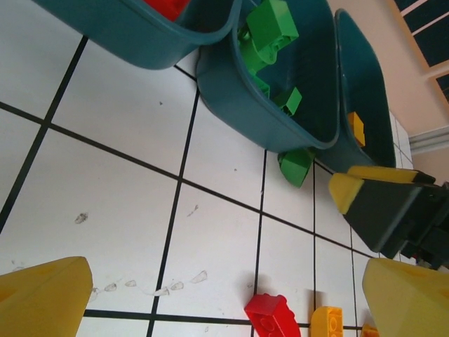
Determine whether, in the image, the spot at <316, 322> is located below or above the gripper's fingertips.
The spot at <316, 322> appears below the gripper's fingertips in the image.
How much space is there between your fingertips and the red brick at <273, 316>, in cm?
The gap is 15.2 cm.
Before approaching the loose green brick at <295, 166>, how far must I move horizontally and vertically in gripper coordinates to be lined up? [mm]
To center the loose green brick at <295, 166> on the tool axis, the gripper moves 77 mm to the right and 62 mm down.
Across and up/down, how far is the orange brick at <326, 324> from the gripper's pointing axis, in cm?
Aligning the claw with the orange brick at <326, 324> in gripper coordinates takes 10.2 cm to the right and 19.0 cm down.
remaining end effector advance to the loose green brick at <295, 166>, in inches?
About 8.3 in.
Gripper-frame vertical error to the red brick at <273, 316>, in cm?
In the gripper's frame, the vertical correction needed to align with the red brick at <273, 316> is 12.7 cm down.
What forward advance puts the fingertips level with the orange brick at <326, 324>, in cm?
11.1 cm or so.
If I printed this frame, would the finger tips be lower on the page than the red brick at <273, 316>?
No.
